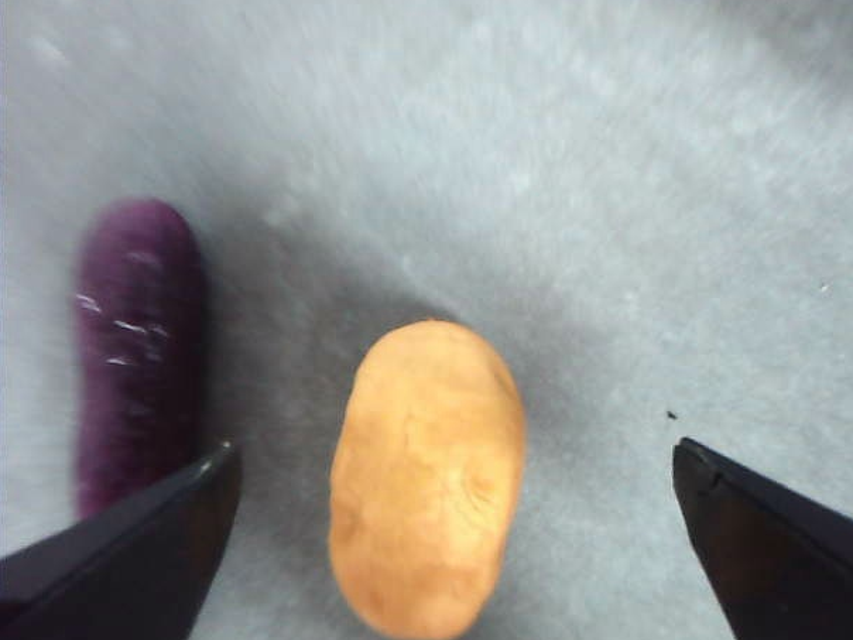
Input: Compute the lateral displacement of the eggplant from the center of the fingertips. In m, please. Tell me briefly.
Output: Maybe 0.112 meters to the left.
Input: How far sideways must you move the gripper to be aligned with the potato, in m? Tell me briefly.
Output: Best guess: 0.009 meters to the left.
Input: What distance is the eggplant from the camera at, in m? Tell me briefly.
Output: 0.221 meters or so.
Input: My hand camera: how far up or down to the potato from my aim, in m? Tell me briefly.
Output: 0.030 meters down in the tool frame.
Input: How far to go forward till I'm level with the potato, in m? Tell me briefly.
Output: 0.040 meters in the pointing direction.
